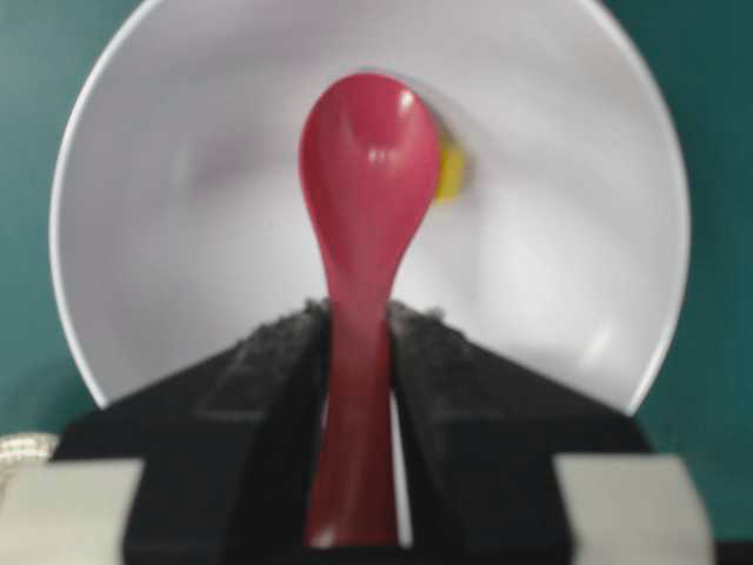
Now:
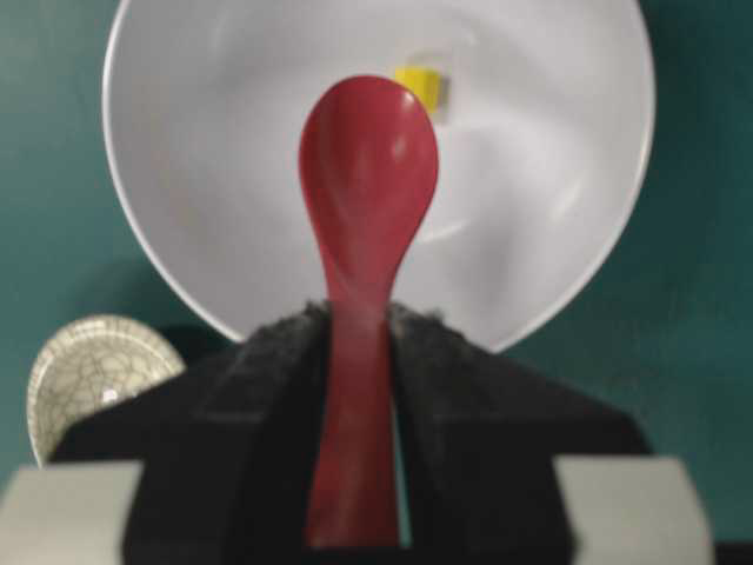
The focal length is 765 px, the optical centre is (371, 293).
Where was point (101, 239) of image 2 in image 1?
[40, 336]
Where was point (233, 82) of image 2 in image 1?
[206, 183]
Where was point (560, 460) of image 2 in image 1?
on the gripper
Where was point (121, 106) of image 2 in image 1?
[74, 213]
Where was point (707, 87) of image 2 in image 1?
[720, 221]
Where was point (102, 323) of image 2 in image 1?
[33, 441]
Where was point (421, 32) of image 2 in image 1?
hidden
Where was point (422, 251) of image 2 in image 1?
hidden
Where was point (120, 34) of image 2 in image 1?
[79, 133]
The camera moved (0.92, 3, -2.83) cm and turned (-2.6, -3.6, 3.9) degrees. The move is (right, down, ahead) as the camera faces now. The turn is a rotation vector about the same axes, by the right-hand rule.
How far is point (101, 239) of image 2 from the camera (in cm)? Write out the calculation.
In image 1: (40, 336)
Lens distortion: small
With the camera's turn undone = (40, 336) rotated by (2.6, 3.6, -3.9) degrees = (99, 321)
Shift in y = 321 - 239 = 82 px
Pixels from centre = 321 - 293 = 28 px
Depth = (focal length * move down - pixels from centre * move ahead) / shift = (765 * 3 - 28 * (-2.83)) / 82 = (2295 - (-79.24)) / 82 = 2374.24 / 82 = 29.0 cm
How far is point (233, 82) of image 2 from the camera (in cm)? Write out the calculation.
In image 1: (206, 183)
Lens distortion: small
With the camera's turn undone = (206, 183) rotated by (2.6, 3.6, -3.9) degrees = (246, 159)
Shift in y = 159 - 82 = 77 px
Pixels from centre = 159 - 293 = -134 px
Depth = (focal length * move down - pixels from centre * move ahead) / shift = (765 * 3 - (-134) * (-2.83)) / 77 = (2295 - 379.22) / 77 = 1915.78 / 77 = 24.9 cm
